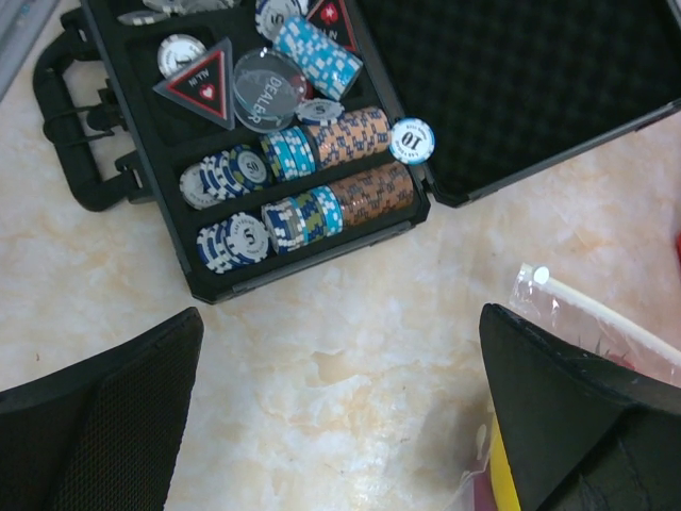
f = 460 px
> Which way should the end effector shift to line up with the black case near (532,80), left or right?
right
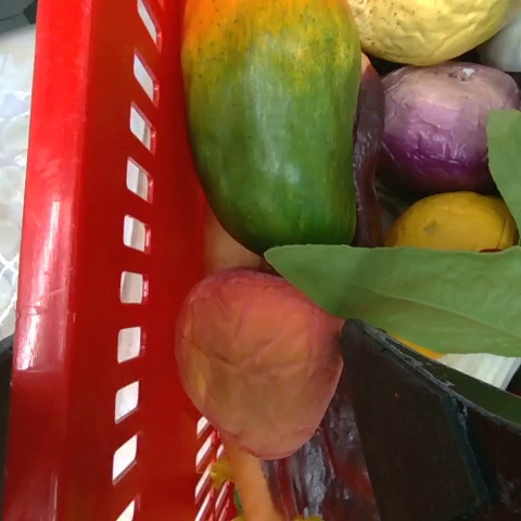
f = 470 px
> Which way should the end effector shift to line up with the food near (274,89), left or right?
right
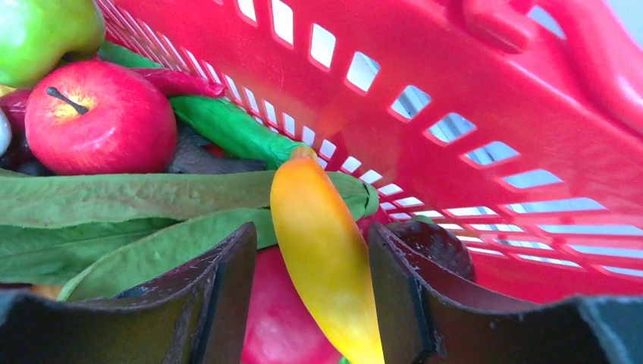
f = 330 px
> Which way should the end effector shift to line up with the basket near (487,125), left or right?
right
